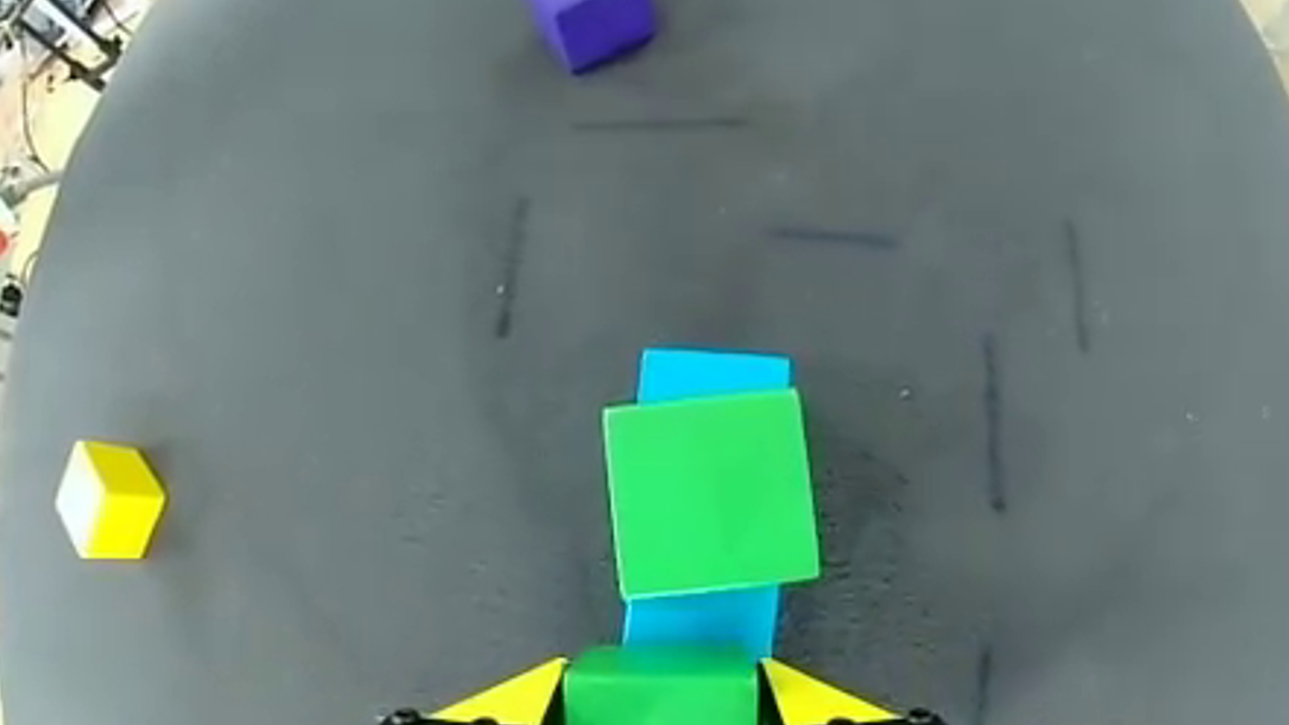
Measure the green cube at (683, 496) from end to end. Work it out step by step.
Actual span ≈ 3.0 cm
Endpoints: (613, 504), (808, 482)
Span in the image = √((808 - 613)² + (504 - 482)²) = 196 px
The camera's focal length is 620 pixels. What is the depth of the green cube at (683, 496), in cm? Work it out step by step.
Distance from the camera = focal length · actual span / span in the image = 620 · 3.0 / 196 = 9.5 cm
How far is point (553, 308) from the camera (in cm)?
15.8
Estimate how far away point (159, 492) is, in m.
0.158
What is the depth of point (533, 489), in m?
0.152
